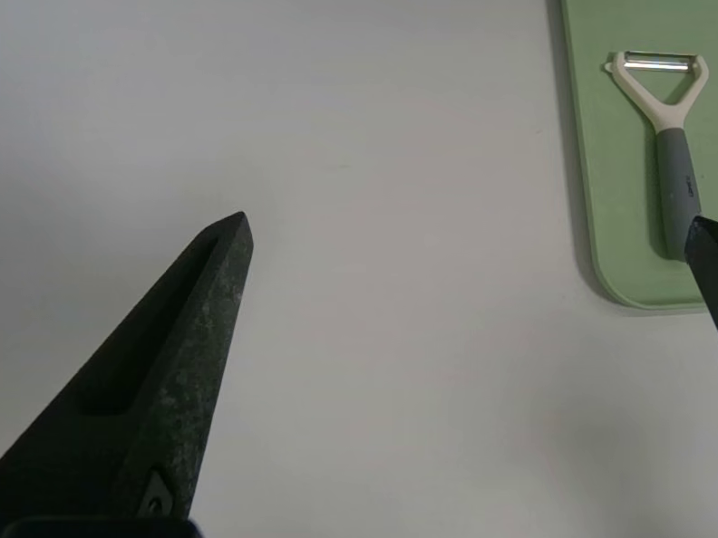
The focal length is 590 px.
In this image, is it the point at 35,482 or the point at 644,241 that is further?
the point at 644,241

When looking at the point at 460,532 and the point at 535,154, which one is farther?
the point at 535,154

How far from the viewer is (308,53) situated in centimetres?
35.9

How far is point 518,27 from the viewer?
14.59 inches

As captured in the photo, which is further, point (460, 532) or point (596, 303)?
point (596, 303)

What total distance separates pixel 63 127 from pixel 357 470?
0.822 feet

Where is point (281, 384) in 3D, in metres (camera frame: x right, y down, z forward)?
(-0.041, 0.062, 0.325)

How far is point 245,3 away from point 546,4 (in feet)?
0.640

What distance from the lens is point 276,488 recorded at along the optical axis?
12.44 inches

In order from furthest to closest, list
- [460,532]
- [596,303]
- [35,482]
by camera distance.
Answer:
[596,303] → [460,532] → [35,482]

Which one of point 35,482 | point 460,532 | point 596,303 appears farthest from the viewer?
point 596,303

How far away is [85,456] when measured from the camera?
73 millimetres

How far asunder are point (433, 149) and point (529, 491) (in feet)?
0.676

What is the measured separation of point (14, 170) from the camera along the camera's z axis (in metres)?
0.338

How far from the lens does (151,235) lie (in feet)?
1.102

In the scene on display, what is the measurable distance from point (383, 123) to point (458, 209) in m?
0.069

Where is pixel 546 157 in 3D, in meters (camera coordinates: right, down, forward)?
(0.118, -0.071, 0.356)

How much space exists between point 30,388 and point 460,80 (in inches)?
11.65

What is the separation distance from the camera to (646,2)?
0.377 m

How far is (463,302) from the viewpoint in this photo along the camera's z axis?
1.107ft

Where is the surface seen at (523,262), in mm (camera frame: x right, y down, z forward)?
(100, -4, 344)

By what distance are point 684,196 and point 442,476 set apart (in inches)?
8.59

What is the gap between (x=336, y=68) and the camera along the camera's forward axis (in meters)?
0.359
